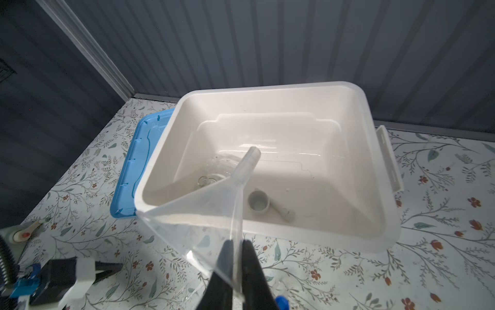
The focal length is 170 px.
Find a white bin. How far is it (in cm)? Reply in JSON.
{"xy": [323, 172], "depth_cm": 38.5}
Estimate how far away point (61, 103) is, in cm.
57.6
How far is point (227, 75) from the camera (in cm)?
51.7
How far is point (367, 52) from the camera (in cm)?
34.2
